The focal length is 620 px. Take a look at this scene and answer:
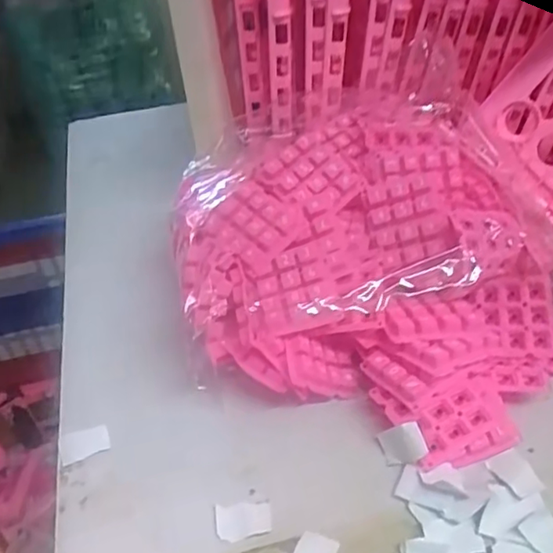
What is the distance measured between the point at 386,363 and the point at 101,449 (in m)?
0.18

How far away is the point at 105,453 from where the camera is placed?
374 mm

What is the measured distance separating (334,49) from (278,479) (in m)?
0.32

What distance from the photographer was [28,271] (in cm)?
106.4

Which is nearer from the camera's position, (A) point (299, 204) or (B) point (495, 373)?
(B) point (495, 373)

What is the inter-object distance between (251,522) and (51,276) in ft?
2.80

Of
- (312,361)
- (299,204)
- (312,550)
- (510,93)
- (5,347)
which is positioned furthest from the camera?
(5,347)

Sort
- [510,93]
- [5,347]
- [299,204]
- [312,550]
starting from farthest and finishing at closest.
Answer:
[5,347] > [510,93] > [299,204] > [312,550]

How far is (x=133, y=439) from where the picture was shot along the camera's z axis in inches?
15.08

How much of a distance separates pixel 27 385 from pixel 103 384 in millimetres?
872

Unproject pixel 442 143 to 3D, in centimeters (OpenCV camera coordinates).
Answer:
(11.6, -9.3, 43.3)

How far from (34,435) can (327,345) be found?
33.89 inches

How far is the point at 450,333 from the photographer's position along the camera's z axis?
1.191 feet

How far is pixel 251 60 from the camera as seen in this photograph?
525mm

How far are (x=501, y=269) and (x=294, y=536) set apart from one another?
0.21 m

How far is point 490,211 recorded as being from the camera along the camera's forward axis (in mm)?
394

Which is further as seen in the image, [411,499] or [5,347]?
[5,347]

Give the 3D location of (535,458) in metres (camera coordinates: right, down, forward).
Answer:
(0.147, 0.103, 0.350)

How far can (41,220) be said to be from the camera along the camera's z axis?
101.0 cm

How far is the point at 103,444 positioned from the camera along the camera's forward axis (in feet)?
1.25

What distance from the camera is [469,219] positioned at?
38.4 cm

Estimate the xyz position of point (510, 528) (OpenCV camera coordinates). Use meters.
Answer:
(0.120, 0.129, 0.315)

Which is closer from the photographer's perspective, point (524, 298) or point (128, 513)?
point (128, 513)
